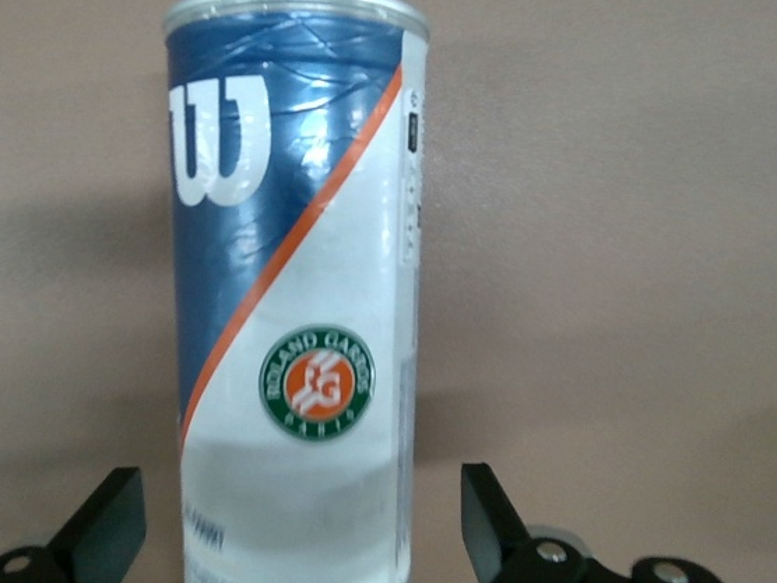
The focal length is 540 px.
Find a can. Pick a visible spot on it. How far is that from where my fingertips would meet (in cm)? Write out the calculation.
Where the fingertips would meet: pixel (303, 474), depth ≈ 16.4 cm
Can: pixel (296, 90), depth ≈ 11.9 cm
Forward = object depth - fingertip depth = 11.9 - 16.4 = -4.5 cm
Right of the fingertips ≈ 0.2 cm
Down from the fingertips ≈ -10.1 cm
Straight-line distance = √(forward² + right² + down²) = √((-4.5)² + 0.2² + (-10.1)²) = 11.1 cm
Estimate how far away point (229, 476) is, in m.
0.135
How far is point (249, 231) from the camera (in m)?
0.124
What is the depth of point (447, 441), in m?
0.215
